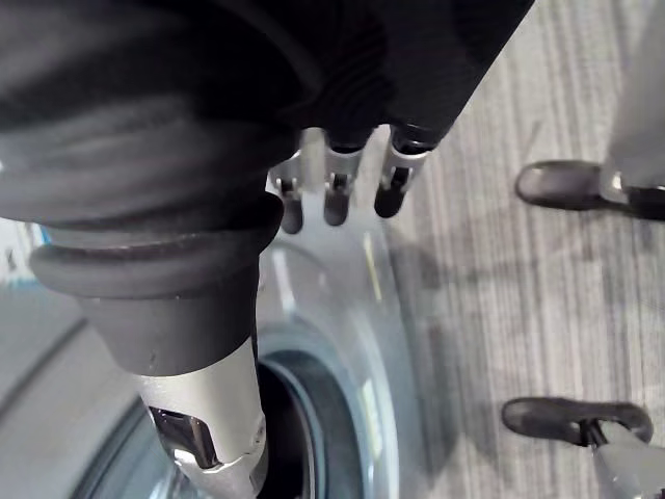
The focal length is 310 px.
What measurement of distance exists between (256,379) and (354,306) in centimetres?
30.5

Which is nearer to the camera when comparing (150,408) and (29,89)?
(29,89)

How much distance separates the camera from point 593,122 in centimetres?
46.2

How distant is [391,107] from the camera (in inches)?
3.12

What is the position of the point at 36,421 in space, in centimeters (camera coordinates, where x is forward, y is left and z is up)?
(11.1, 10.3, -5.7)

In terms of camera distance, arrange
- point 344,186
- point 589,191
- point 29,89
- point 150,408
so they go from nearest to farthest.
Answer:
point 29,89
point 150,408
point 344,186
point 589,191

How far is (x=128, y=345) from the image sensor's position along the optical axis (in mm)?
59

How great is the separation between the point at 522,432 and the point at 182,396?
66.3 centimetres

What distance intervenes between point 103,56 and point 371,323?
39.5 centimetres

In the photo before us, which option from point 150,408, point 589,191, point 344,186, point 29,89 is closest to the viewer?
point 29,89

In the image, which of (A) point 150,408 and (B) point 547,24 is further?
(B) point 547,24

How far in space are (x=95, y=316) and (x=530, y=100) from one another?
2.063 feet

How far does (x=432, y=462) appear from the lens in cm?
58.9

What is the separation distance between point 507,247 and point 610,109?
0.793 ft

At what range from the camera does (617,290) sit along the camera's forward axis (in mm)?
475

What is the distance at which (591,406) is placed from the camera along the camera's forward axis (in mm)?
499

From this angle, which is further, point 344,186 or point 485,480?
point 485,480

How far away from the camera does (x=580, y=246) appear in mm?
488

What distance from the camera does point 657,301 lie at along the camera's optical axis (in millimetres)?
456

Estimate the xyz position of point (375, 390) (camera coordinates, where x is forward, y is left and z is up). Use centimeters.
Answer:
(38.6, -6.4, -15.7)

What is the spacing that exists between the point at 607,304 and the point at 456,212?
265 mm

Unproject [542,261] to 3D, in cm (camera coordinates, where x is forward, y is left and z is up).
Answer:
(50.9, -35.7, 0.3)

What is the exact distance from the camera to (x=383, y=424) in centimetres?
39.1
